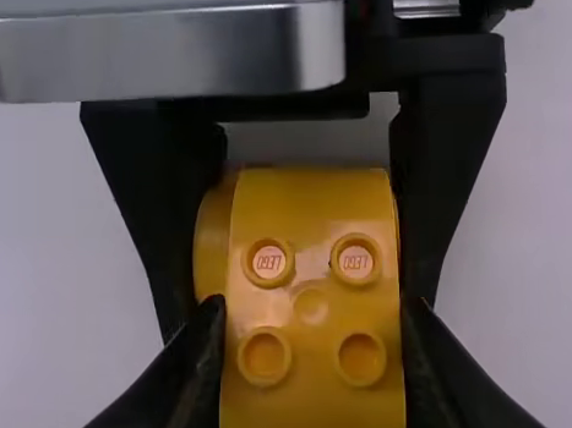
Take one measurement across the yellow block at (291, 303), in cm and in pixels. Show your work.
Physical size ≈ 3.1 cm
Edge pixels: (228, 306), (398, 298)
Size in pixels = √((398 - 228)² + (306 - 298)²) = 170 px
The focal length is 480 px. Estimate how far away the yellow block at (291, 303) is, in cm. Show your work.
Depth = focal length × physical size / size in pixels = 480 × 3.1 / 170 = 8.8 cm
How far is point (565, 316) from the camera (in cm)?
14.6
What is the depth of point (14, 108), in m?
0.198
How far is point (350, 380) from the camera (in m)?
0.082
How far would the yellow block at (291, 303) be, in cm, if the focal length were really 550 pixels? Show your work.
Depth = focal length × physical size / size in pixels = 550 × 3.1 / 170 = 10.0 cm
